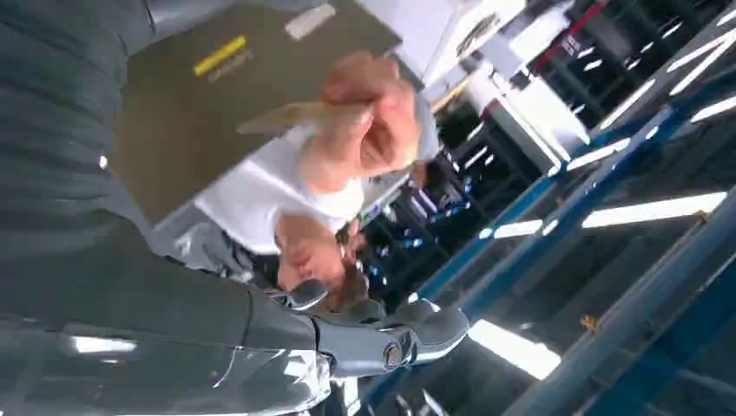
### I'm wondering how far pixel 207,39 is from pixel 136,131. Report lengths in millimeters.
Estimated: 144 millimeters.

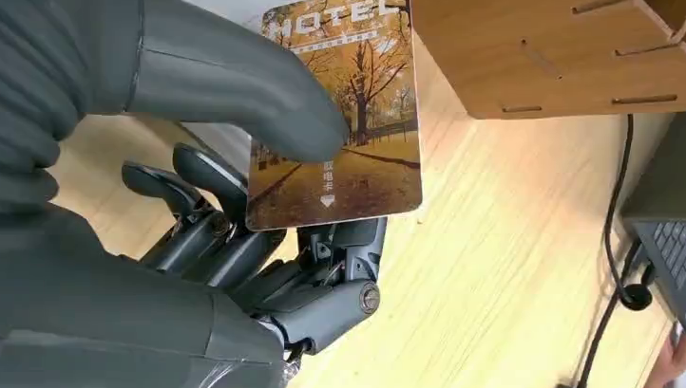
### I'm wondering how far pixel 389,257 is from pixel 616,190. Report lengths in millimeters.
Estimated: 262 millimeters.

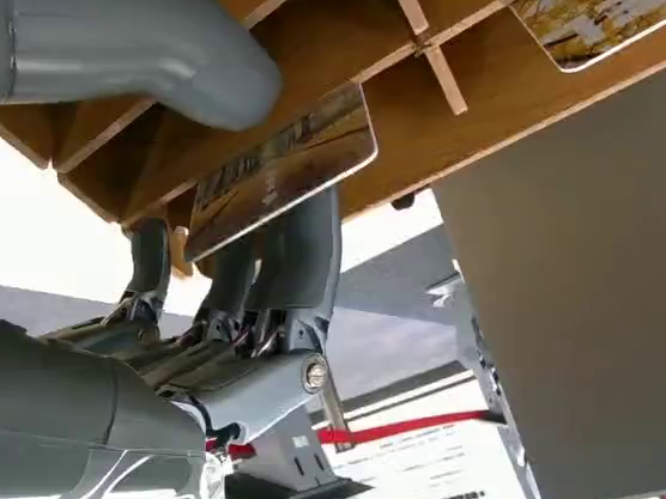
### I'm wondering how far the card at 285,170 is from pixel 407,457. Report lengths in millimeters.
Estimated: 6690 millimeters.

